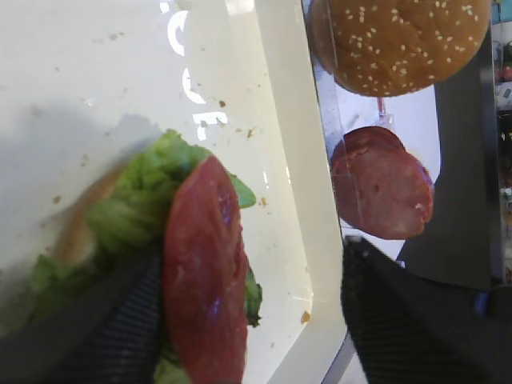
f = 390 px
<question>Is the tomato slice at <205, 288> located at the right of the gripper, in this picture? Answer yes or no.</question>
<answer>No</answer>
